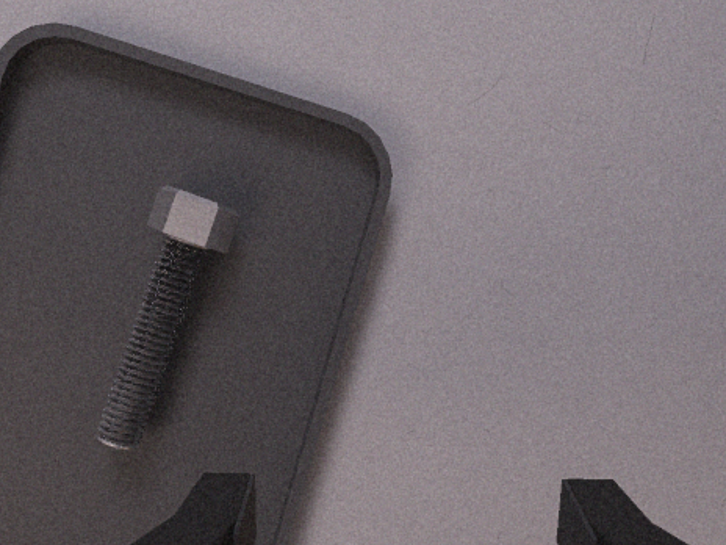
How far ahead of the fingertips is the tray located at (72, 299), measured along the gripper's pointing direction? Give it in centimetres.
6.1 cm or so.

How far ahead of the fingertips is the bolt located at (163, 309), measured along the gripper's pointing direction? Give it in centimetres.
5.1 cm or so.

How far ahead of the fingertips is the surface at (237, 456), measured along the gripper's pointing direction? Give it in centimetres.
5.9 cm or so.

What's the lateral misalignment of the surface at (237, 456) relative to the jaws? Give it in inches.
Maybe 1.7 in left.

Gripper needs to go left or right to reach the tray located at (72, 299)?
My answer: left.

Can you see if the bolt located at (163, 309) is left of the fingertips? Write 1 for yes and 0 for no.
1

